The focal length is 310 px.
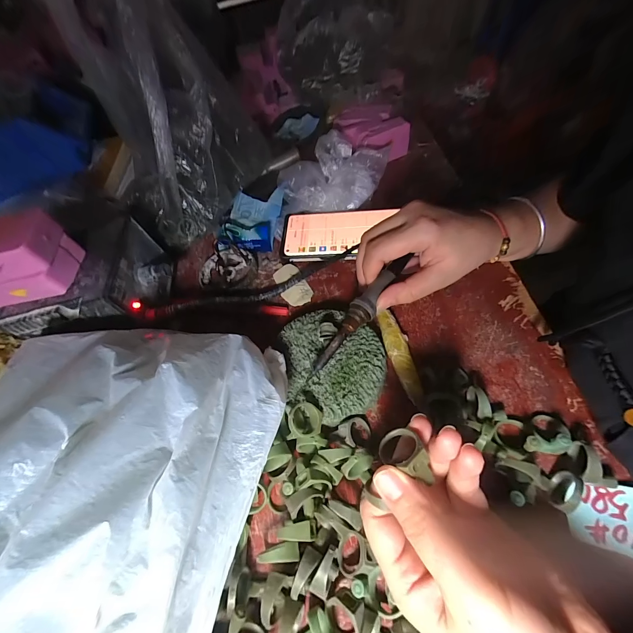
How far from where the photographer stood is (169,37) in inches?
11.47

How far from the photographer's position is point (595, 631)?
0.134 metres

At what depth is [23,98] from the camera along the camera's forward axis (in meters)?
0.369

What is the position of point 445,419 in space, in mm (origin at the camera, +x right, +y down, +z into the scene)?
(102, 82, 242)

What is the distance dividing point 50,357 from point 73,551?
0.448 ft

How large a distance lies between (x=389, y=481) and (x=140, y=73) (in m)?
0.374

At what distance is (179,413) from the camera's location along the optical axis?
18.3 cm

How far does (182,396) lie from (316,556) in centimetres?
13.6

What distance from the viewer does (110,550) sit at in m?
0.139

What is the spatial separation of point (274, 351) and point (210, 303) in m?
0.096

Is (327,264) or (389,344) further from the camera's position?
(327,264)

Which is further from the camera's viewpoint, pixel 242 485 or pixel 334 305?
pixel 334 305

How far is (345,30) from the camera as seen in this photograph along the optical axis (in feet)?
1.520

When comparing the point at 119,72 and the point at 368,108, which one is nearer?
the point at 119,72

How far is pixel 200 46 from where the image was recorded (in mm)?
322

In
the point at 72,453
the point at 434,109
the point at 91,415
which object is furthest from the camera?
the point at 434,109

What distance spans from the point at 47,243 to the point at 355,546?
33.4 centimetres

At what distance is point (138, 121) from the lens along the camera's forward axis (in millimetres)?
315

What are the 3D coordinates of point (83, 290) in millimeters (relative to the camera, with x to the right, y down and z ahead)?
(-199, -22, 261)

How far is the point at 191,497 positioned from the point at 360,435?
0.452 feet

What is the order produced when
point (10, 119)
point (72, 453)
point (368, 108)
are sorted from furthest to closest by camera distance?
point (368, 108) > point (10, 119) > point (72, 453)

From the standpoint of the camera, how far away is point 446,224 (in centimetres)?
24.8

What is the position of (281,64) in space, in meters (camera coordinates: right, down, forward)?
(-0.054, -0.387, 0.471)
